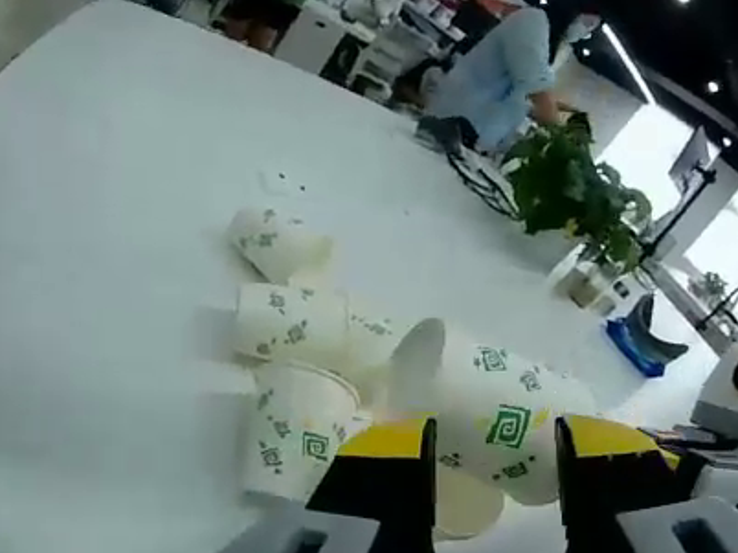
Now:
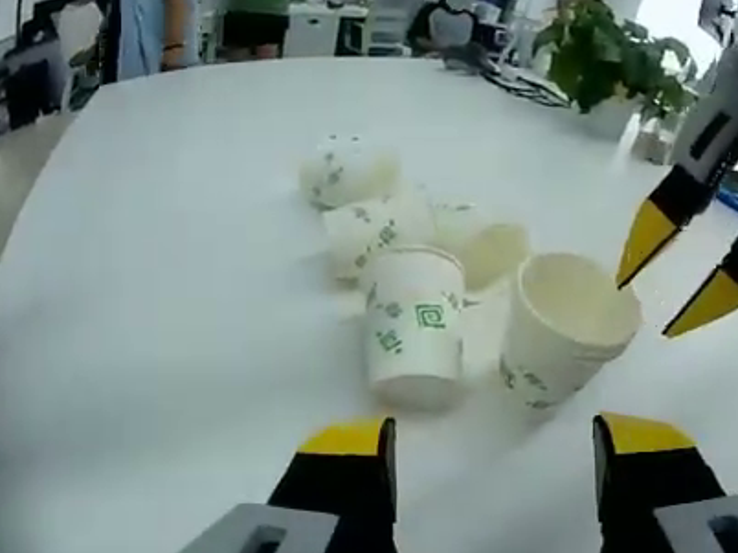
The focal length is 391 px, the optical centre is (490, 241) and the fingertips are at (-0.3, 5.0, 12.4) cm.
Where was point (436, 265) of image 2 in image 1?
[334, 394]
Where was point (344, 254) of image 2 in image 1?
[248, 334]
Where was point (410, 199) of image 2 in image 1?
[329, 302]
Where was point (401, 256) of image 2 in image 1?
[303, 374]
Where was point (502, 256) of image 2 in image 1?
[401, 387]
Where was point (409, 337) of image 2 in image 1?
[290, 460]
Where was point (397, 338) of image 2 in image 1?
[279, 458]
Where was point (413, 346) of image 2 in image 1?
[292, 471]
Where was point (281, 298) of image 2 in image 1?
[174, 353]
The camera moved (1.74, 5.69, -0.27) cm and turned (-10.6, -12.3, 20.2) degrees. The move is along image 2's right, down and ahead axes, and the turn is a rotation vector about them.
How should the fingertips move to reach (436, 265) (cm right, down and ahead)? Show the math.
Same point in image 1: (334, 394)
Lens distortion: too large to triangulate
Depth by eye ≈ 24.4 cm
Right of the camera = (x − centre x) × depth ÷ focal length = (436 − 490) × 24.4 ÷ 391 = -3.4 cm
Down from the camera = (y − centre y) × depth ÷ focal length = (265 − 241) × 24.4 ÷ 391 = 1.5 cm
From the fingertips = (right, down, depth) − fingertips = (-3.4, 1.5, 24.4) − (-0.3, 5.0, 12.4) = (-3.1, -3.5, 12.0) cm
Would closing now pinch that exact spot? no
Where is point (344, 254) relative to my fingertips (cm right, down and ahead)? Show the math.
Same point in image 1: (248, 334)
Lens distortion: too large to triangulate
Depth by eye ≈ 27.6 cm
Right of the camera ≈ -10.9 cm
Down from the camera ≈ 1.0 cm
From the fingertips = (right, down, depth) − fingertips = (-10.9, 1.0, 27.6) − (-0.3, 5.0, 12.4) = (-10.6, -4.0, 15.2) cm
Would closing now pinch that exact spot? no
